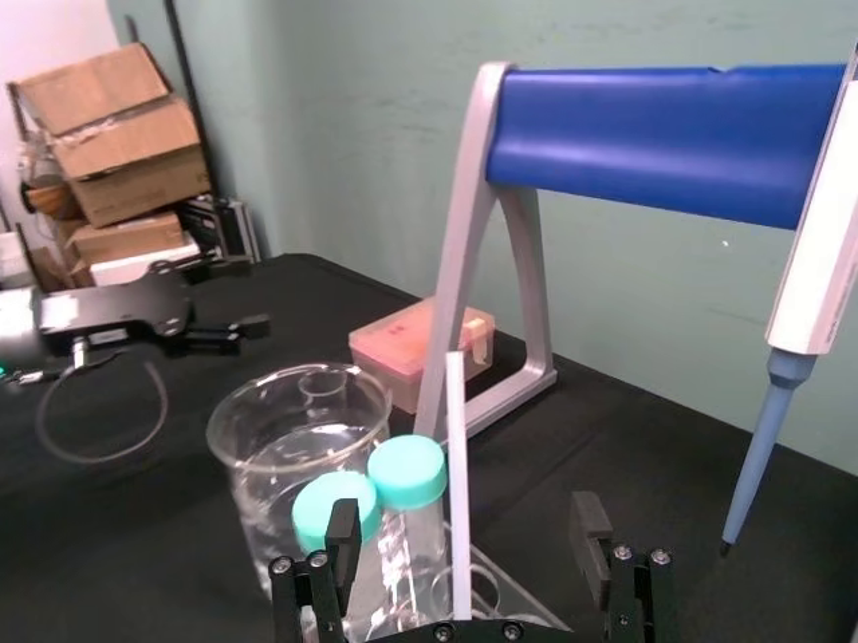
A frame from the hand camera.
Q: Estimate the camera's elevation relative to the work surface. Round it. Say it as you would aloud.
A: twenty-eight centimetres
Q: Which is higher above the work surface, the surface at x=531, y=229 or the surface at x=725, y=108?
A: the surface at x=725, y=108
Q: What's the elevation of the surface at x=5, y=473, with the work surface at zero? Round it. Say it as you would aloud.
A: zero centimetres
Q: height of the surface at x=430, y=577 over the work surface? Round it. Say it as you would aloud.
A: six centimetres
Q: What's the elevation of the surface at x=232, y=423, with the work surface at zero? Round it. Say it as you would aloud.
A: eleven centimetres
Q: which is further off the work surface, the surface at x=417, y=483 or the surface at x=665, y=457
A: the surface at x=417, y=483
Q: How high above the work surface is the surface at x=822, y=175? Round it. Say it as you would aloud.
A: twenty-three centimetres
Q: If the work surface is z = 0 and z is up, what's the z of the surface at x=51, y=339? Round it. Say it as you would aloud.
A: twelve centimetres
